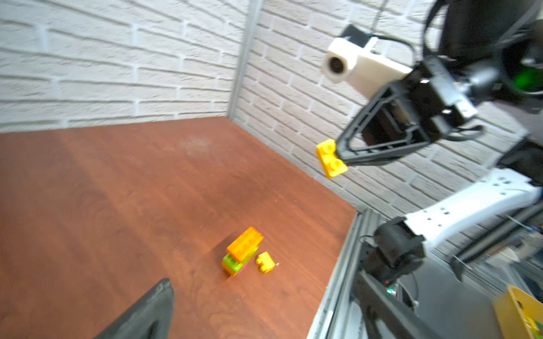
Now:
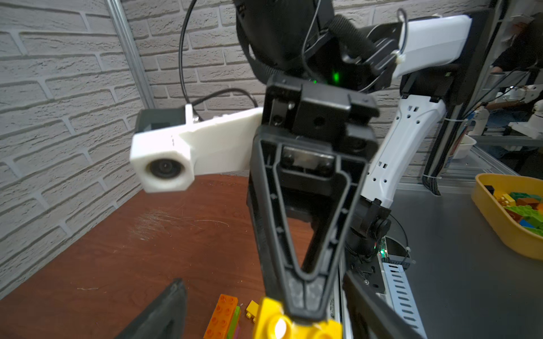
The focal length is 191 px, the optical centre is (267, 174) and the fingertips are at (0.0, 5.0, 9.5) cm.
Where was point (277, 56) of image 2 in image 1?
[456, 42]
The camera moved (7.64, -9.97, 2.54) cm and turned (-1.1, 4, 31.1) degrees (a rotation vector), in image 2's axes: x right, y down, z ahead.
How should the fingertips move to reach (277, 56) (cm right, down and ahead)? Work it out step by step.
Same point in image 1: (456, 42)
Lens distortion: small
Corrected for the turn = (456, 42) rotated by (1.1, -4, -31.1) degrees = (344, -30)
Disparity in y = -30 − 56 = -86 px
Pixels from centre = -30 − 174 = -204 px
Depth = (focal length × move down − pixels from centre × move ahead) / disparity = (191 × (-9.97) − (-204) × 2.54) / (-86) = (-1904.27 − (-518.16)) / (-86) = -1386.11 / (-86) = 16.1 cm
Right of the camera ≈ 0.8 cm
Down from the camera ≈ -9.4 cm
From the fingertips = (right, down, depth) − fingertips = (0.8, -9.4, 16.1) − (0.0, 5.0, 9.5) = (0.8, -14.4, 6.6) cm
Between the fingers? no
